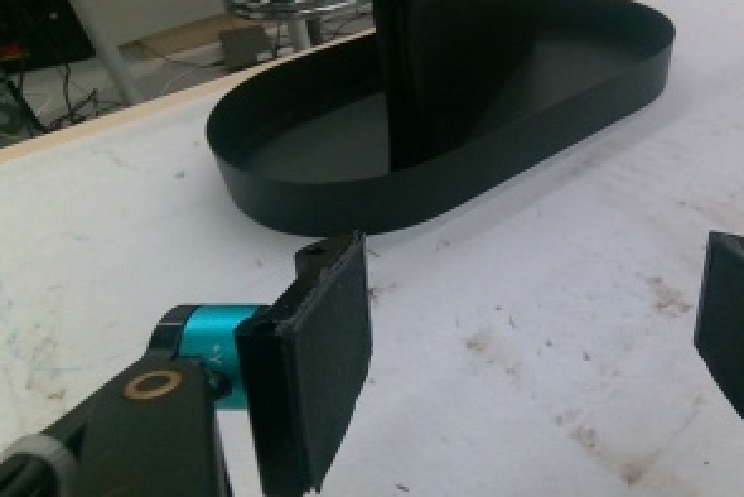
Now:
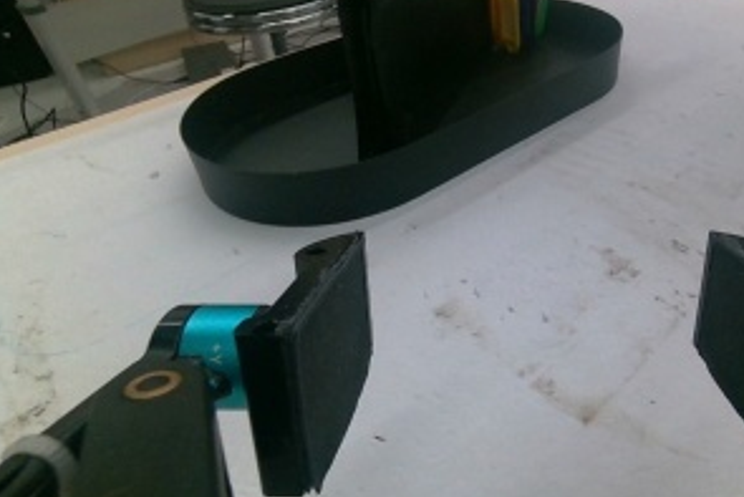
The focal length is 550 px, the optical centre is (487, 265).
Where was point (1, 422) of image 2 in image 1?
[9, 444]
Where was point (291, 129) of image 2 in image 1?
[321, 129]
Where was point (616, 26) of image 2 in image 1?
[668, 26]
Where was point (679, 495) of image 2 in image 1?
out of view
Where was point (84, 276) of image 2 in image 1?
[103, 283]
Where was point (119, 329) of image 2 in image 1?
[135, 344]
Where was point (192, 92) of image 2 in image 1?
[224, 85]
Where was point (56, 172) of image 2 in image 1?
[83, 168]
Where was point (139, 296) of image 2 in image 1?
[158, 309]
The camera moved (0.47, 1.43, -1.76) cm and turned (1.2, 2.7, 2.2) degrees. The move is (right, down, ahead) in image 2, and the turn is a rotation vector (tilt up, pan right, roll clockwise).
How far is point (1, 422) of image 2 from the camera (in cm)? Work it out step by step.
Same point in image 1: (9, 444)
Lens distortion: small
Without the rotation = (9, 444) rotated by (-1.2, -2.7, -2.2) degrees = (-34, 485)
Shift in y = 485 − 422 = 63 px
Pixels from centre = 485 − 265 = 220 px
Depth = (focal length × move down − pixels from centre × move ahead) / shift = (550 × 1.43 − 220 × (-1.76)) / 63 = (786.5 − (-387.2)) / 63 = 1173.7 / 63 = 18.6 cm
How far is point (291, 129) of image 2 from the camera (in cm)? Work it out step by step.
Same point in image 1: (321, 129)
Lens distortion: small
Without the rotation = (321, 129) rotated by (-1.2, -2.7, -2.2) degrees = (288, 146)
Shift in y = 146 − 129 = 17 px
Pixels from centre = 146 − 265 = -119 px
Depth = (focal length × move down − pixels from centre × move ahead) / shift = (550 × 1.43 − (-119) × (-1.76)) / 17 = (786.5 − 209.44) / 17 = 577.06 / 17 = 33.9 cm
